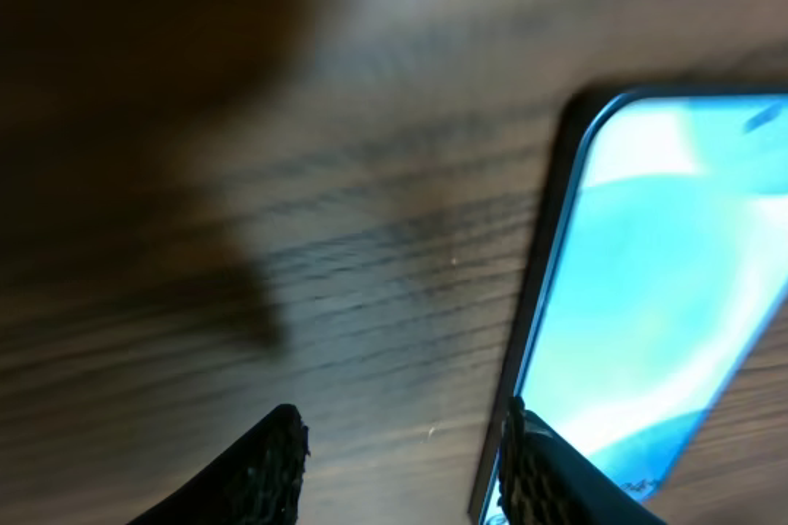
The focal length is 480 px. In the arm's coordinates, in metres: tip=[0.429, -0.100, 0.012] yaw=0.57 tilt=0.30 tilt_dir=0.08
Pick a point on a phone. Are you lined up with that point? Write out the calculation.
Phone: pixel (708, 174)
Spot straight below the gripper: (380, 351)
Offset right in the picture ≈ 0.070 m
Offset up in the picture ≈ 0.043 m
Picture right, in the arm's axes = (cos(yaw), sin(yaw)) = (cos(0.57), sin(0.57)) = (0.842, 0.540)
Picture up, in the arm's axes = (-sin(yaw), cos(yaw)) = (-0.540, 0.842)
Move = offset right × picture right + offset up × picture up = 0.070 × (0.842, 0.540) + 0.043 × (-0.540, 0.842) = (0.036, 0.074) m
Goal = tip + move = (0.429, -0.100) + (0.036, 0.074) = (0.465, -0.026) m
Length of the move = √(0.036² + 0.074²) = 0.082 m
Lined up (within 0.02 m)? 0.082 ≥ 0.02, so no
